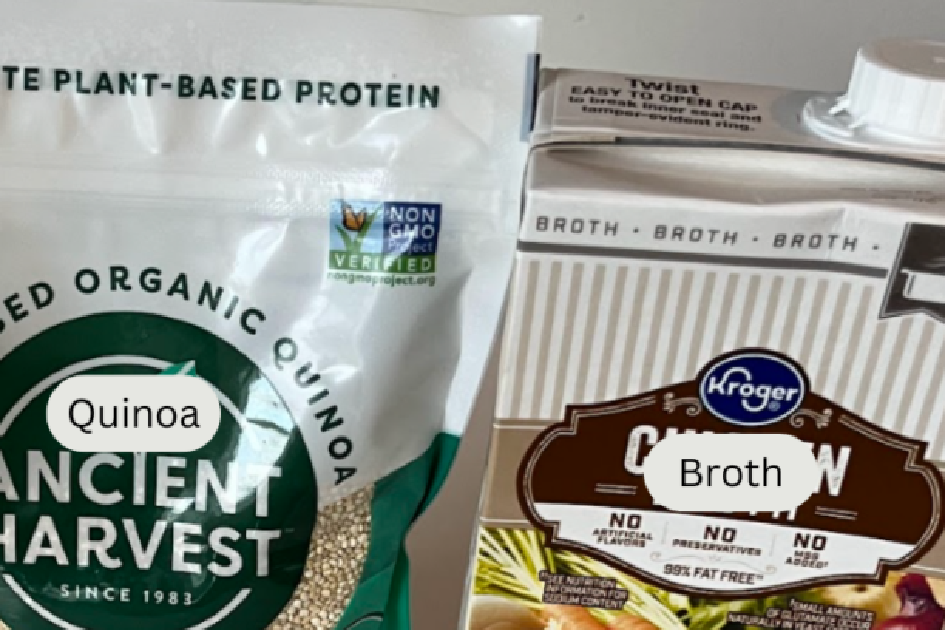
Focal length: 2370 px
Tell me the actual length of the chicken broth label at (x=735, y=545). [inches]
3.2
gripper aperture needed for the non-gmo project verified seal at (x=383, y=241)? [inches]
0.9
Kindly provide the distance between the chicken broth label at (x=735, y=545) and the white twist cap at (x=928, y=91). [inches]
3.6
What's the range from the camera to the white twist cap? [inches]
17.4
